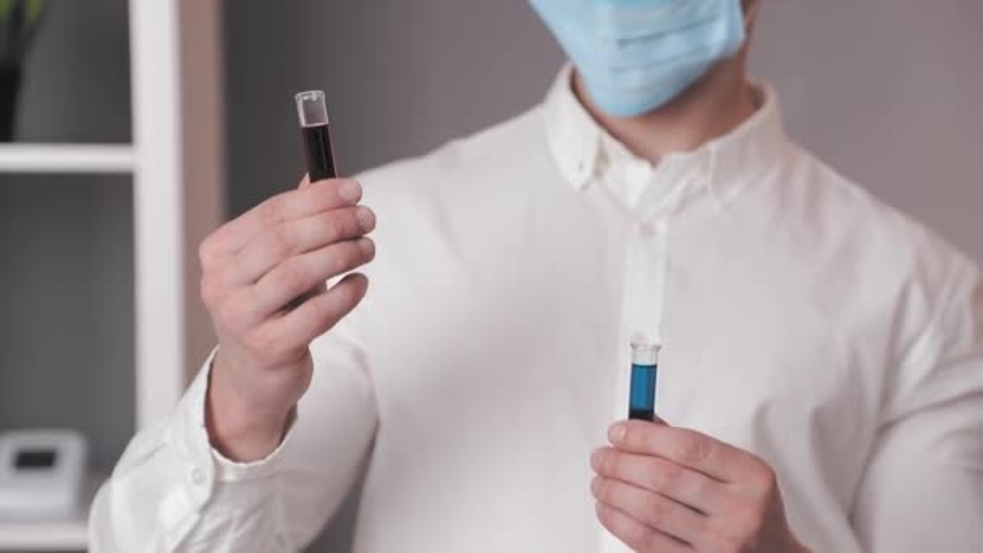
Query: What length does the shirt collar located at [708, 157] have in cm? Answer in JSON.
Result: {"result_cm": 17.2}
Query: How wide is the test tube with blue liquid located at [644, 380] where the fingers would close on it in cm? Answer in JSON.
Result: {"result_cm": 1.5}
Query: how wide would u say the glass test tube located at [316, 135] is
[cm] Answer in JSON.
Result: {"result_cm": 1.5}
